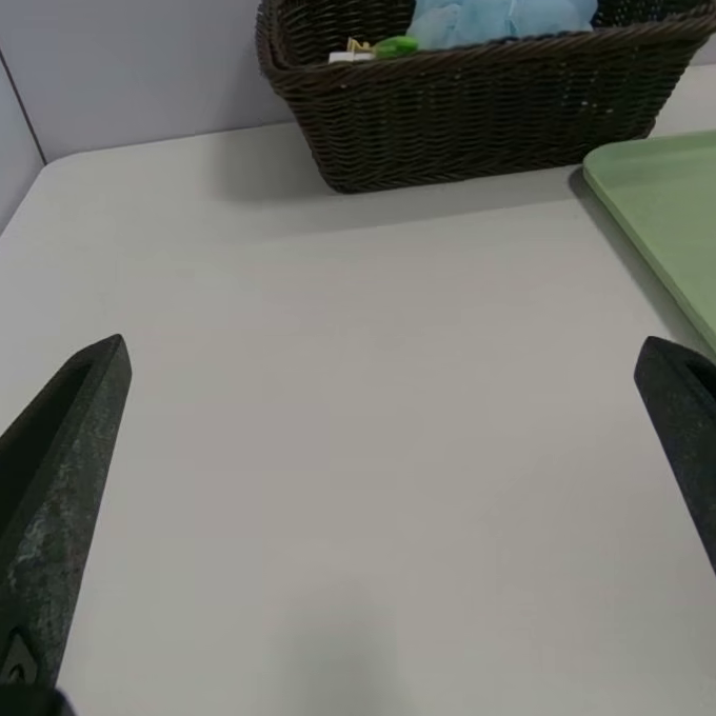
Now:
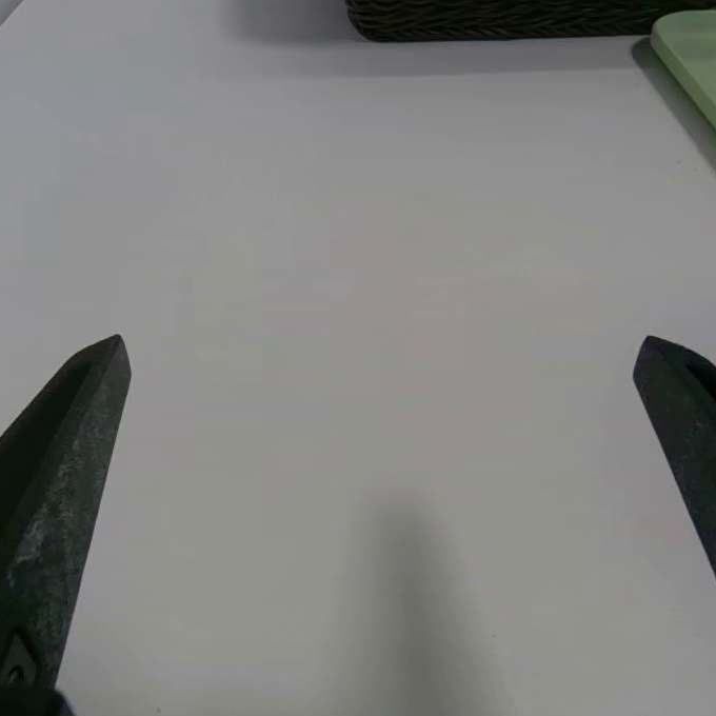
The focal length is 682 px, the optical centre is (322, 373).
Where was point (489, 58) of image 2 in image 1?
[443, 200]
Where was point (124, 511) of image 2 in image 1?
[163, 667]
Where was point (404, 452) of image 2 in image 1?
[392, 591]
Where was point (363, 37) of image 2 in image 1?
[333, 190]
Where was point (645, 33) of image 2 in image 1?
[579, 163]
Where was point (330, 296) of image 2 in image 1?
[320, 449]
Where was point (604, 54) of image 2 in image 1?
[544, 186]
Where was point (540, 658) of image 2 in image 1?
out of view
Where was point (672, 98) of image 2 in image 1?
[604, 226]
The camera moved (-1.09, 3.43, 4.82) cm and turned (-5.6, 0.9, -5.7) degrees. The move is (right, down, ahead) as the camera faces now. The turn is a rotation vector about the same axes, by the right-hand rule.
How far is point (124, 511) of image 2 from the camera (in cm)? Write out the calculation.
Match in image 1: (163, 667)
Lens distortion: small
Without the rotation = (163, 667) rotated by (5.6, -0.9, 5.7) degrees = (133, 575)
Parallax in y = 575 − 511 = 64 px
Pixels from centre = 575 − 373 = 202 px
Depth = (focal length × move down − pixels from centre × move ahead) / parallax = (682 × 3.43 − 202 × 4.82) / 64 = (2339.26 − 973.64) / 64 = 1365.62 / 64 = 21.3 cm
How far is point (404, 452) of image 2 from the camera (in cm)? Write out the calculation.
Match in image 1: (392, 591)
Lens distortion: small
Without the rotation = (392, 591) rotated by (5.6, -0.9, 5.7) degrees = (361, 525)
Parallax in y = 525 − 452 = 73 px
Pixels from centre = 525 − 373 = 152 px
Depth = (focal length × move down − pixels from centre × move ahead) / parallax = (682 × 3.43 − 152 × 4.82) / 73 = (2339.26 − 732.64) / 73 = 1606.62 / 73 = 22.0 cm
